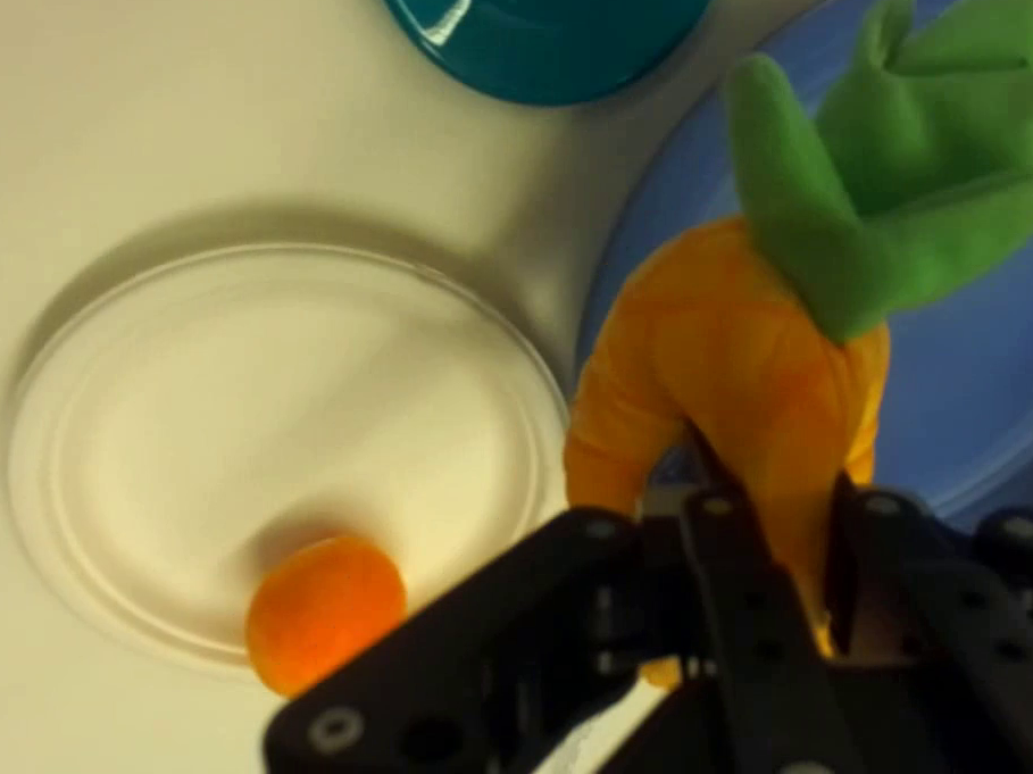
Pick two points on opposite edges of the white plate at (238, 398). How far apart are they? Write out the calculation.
Physical size ≈ 17.7 cm
Opposite edges: (29, 553), (517, 332)
Apparent size = √((517 - 29)² + (553 - 332)²) = 536 px
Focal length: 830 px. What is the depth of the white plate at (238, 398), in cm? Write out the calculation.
Depth = focal length · physical size / apparent size = 830 · 17.7 / 536 = 27.4 cm
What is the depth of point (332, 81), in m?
0.230
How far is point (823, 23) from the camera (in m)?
0.224
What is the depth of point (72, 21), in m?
0.210
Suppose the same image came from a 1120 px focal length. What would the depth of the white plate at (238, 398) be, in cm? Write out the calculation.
Depth = focal length · physical size / apparent size = 1120 · 17.7 / 536 = 37.0 cm
